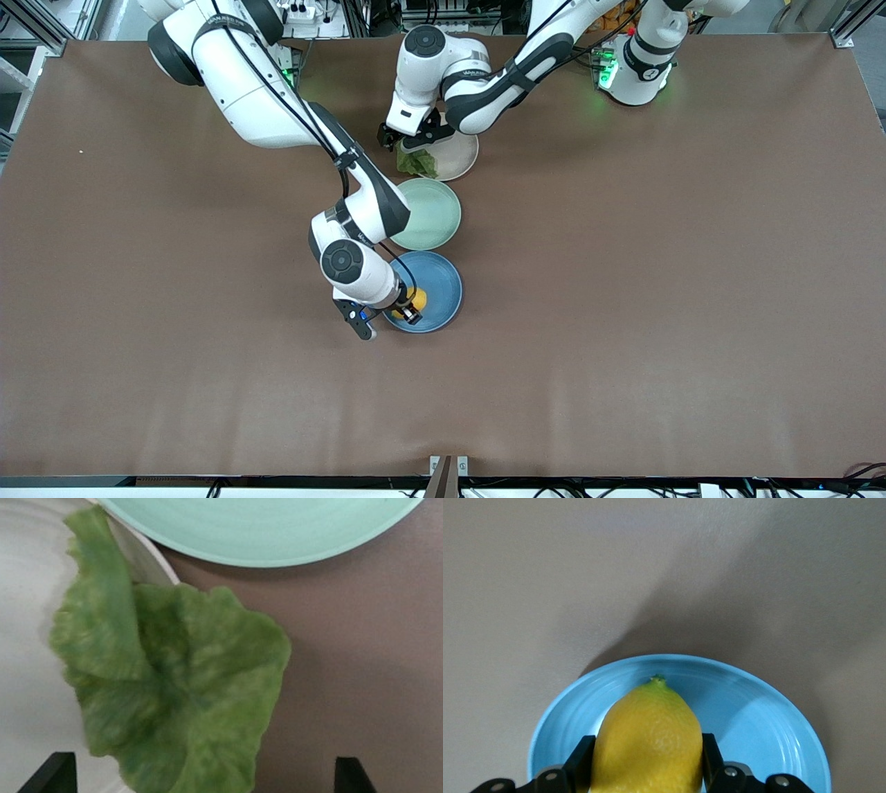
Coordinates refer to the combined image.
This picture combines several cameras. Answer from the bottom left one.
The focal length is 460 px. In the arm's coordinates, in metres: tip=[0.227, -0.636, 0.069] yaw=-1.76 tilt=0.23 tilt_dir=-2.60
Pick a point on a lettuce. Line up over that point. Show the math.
Lettuce: pixel (174, 697)
Where the gripper would land: (200, 740)
Gap right in the image: about -0.010 m
Gap up in the image: about 0.009 m
Image right, in the arm's axes = (cos(yaw), sin(yaw)) = (cos(-1.76), sin(-1.76)) = (-0.188, -0.982)
Image up, in the arm's axes = (-sin(yaw), cos(yaw)) = (0.982, -0.188)
Move = gap right * image right + gap up * image up = -0.010 * (-0.188, -0.982) + 0.009 * (0.982, -0.188) = (0.011, 0.008) m
New position = tip + move = (0.227, -0.636) + (0.011, 0.008) = (0.238, -0.628) m
Length of the move = sqrt(0.011^2 + 0.008^2) = 0.014 m
Lined up to begin with (within 0.02 m)? 0.014 < 0.02, so yes
